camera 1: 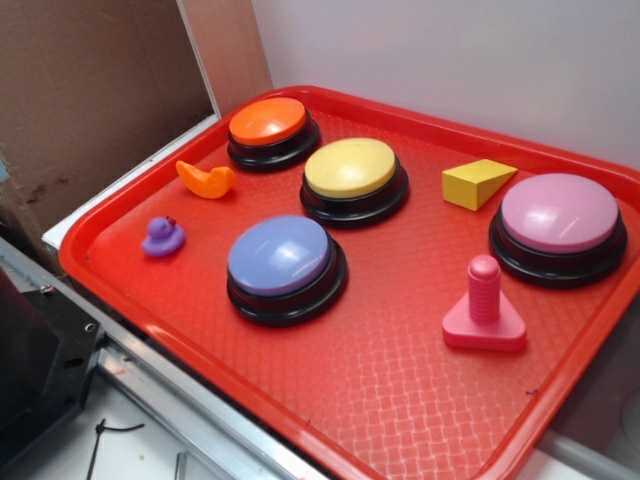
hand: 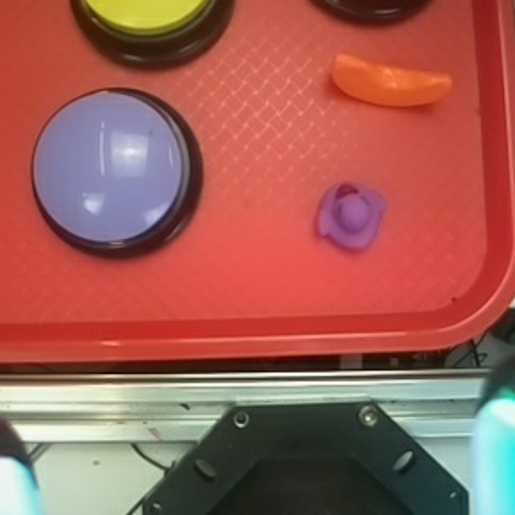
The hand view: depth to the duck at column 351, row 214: 0.286m
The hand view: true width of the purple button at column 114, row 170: 0.081m
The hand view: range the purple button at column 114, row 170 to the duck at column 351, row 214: 0.116m
